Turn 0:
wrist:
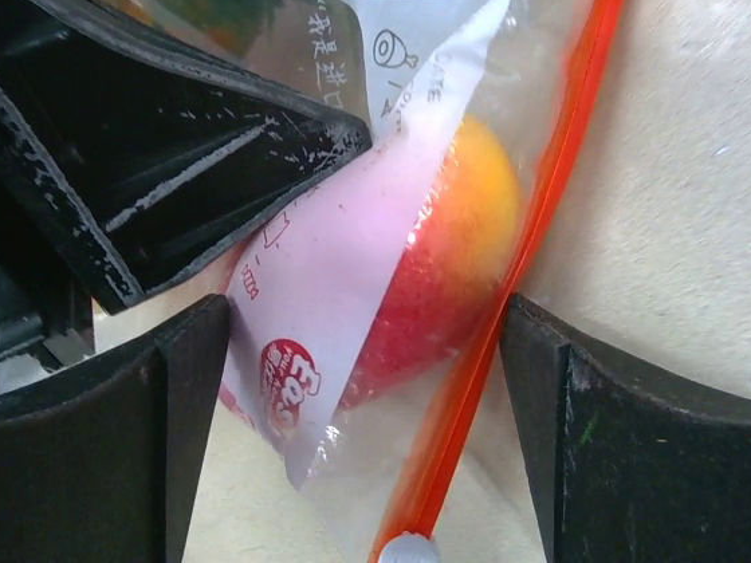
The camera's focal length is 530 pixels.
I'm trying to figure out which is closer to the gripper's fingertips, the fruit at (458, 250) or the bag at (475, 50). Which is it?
The fruit
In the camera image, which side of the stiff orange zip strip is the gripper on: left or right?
Left
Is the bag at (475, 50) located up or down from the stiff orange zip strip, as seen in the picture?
Up
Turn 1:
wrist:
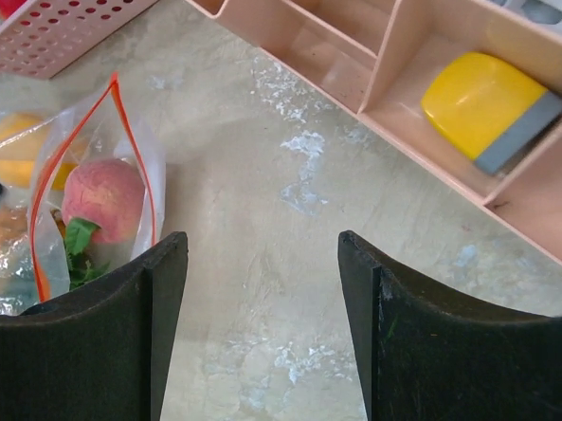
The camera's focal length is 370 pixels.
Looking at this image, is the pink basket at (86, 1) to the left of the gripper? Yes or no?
Yes
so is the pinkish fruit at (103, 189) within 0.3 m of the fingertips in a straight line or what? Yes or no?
Yes
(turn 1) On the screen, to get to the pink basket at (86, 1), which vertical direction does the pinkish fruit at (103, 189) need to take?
Up
